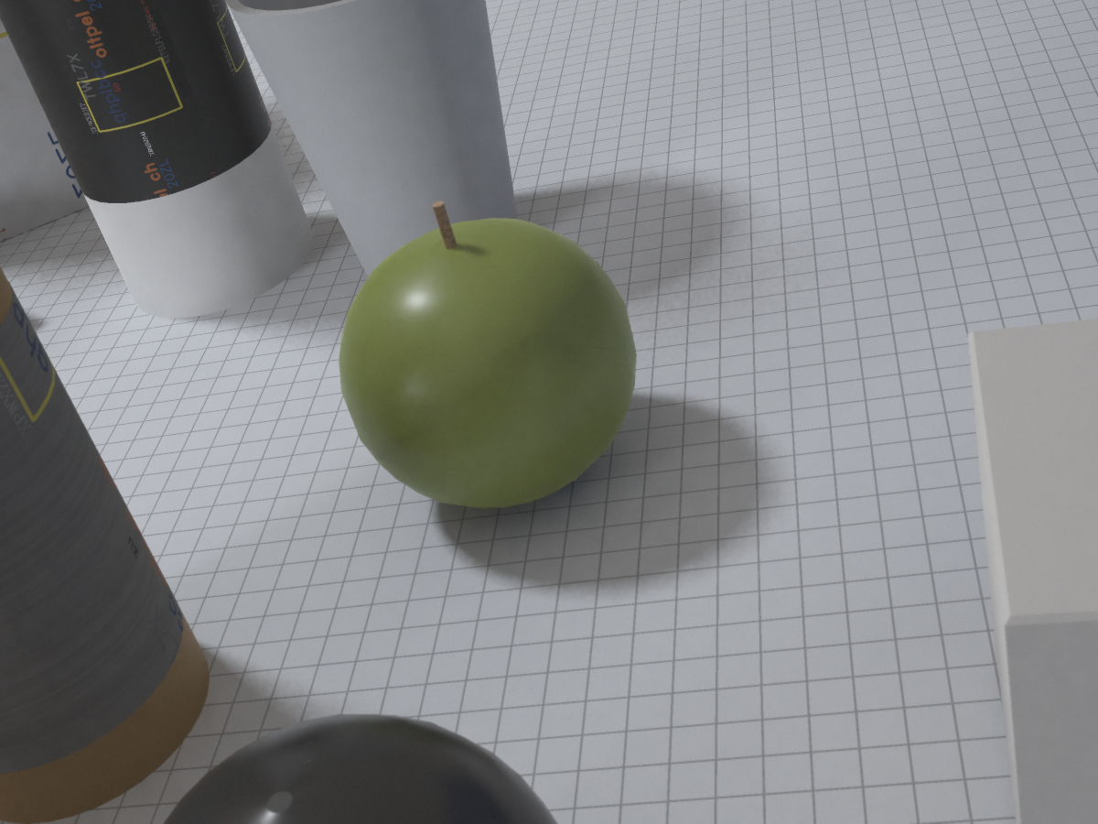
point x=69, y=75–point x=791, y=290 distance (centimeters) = 20.3
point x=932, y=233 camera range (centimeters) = 38.1
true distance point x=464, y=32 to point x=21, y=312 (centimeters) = 16.7
